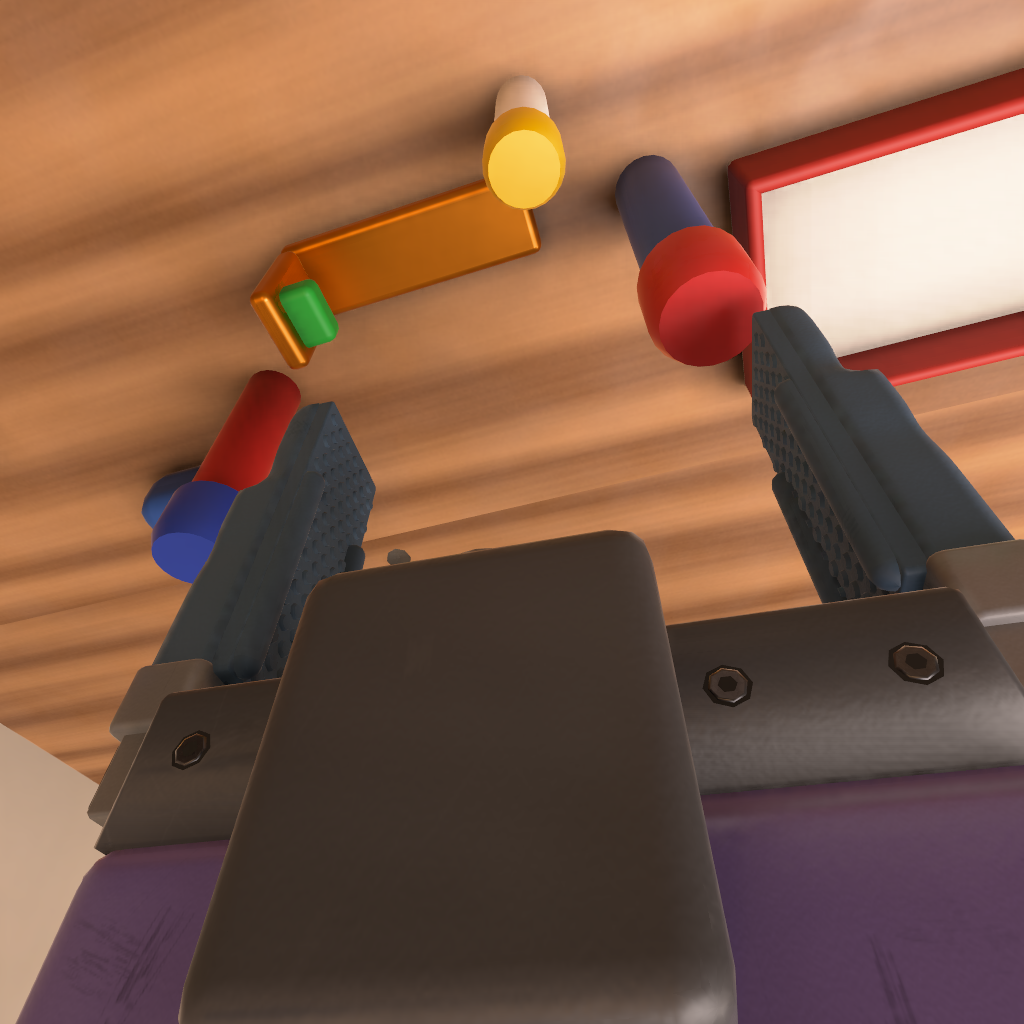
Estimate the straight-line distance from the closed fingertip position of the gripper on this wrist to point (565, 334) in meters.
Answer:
0.114

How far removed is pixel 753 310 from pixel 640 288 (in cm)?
2.9

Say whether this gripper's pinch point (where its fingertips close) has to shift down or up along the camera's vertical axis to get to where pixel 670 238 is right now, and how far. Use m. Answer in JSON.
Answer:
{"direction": "up", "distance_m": 0.042}

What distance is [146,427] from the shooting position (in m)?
0.290

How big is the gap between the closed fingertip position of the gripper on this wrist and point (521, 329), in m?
0.113

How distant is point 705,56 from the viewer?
199 millimetres

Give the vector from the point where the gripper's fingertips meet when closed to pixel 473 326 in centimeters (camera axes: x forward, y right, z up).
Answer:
(10.2, -2.3, 4.8)

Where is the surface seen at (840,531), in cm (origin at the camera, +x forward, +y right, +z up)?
(10.5, 5.2, -0.3)

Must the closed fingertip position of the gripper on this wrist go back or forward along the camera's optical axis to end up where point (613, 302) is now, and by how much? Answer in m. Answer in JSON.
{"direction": "forward", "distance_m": 0.095}

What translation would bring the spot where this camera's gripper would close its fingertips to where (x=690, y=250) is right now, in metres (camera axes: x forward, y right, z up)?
(-0.006, 0.033, 0.035)

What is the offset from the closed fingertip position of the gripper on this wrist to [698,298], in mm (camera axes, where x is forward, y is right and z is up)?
(-7, 35, 24)

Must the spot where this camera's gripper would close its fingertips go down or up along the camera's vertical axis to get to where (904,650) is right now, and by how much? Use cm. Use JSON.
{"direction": "down", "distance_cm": 3.8}

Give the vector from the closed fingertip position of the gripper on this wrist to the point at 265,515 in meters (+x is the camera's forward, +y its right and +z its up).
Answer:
(-0.031, -0.054, -0.025)

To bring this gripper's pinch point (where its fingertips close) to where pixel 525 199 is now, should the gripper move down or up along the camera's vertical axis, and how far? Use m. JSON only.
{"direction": "up", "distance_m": 0.051}

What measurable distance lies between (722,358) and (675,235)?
32mm

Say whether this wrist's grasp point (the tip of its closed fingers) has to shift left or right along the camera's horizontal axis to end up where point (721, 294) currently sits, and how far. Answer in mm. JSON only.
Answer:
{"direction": "right", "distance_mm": 40}

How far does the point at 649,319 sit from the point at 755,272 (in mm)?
25

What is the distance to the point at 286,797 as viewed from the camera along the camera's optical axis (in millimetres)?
45

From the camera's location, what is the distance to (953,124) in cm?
18.8

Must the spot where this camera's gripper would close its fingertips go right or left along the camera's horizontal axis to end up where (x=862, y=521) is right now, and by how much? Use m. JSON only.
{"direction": "right", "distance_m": 0.041}
